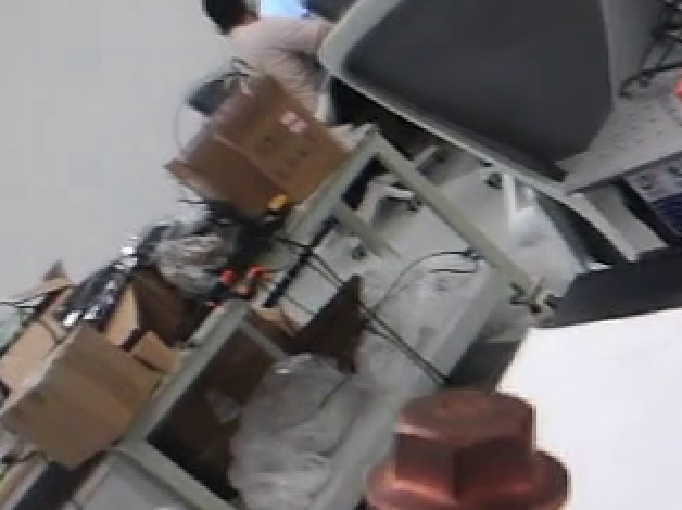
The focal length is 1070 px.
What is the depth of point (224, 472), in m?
3.24
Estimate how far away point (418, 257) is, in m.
3.58
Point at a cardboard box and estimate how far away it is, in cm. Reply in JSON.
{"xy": [263, 148], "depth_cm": 291.4}
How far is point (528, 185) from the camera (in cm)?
166.9
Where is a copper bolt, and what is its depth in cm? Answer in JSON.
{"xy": [465, 480], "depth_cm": 10.0}
